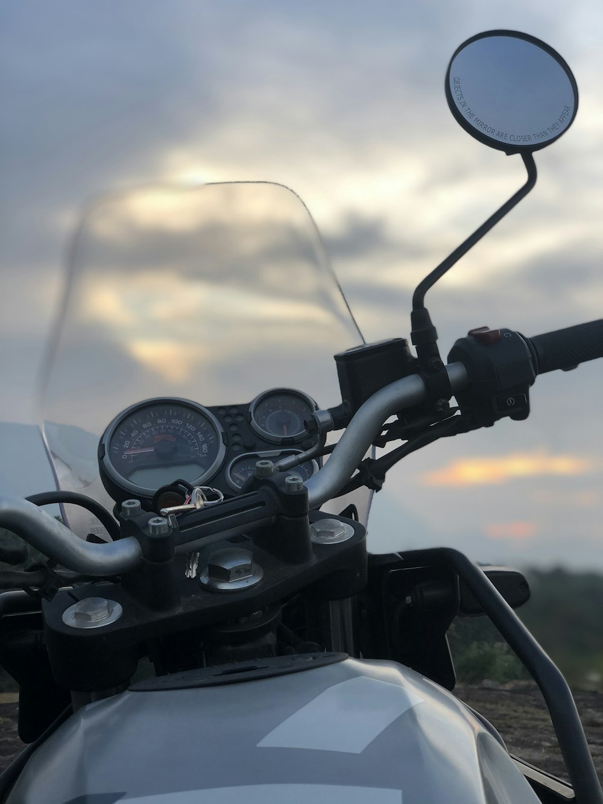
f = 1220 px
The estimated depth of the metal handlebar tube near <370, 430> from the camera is 42.5 inches.
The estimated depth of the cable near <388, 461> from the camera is 44.1 inches.
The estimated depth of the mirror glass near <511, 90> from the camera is 45.6 inches.
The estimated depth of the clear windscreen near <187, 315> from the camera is 51.1 inches.
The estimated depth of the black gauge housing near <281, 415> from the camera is 51.5 inches.
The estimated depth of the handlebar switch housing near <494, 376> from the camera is 44.3 inches.
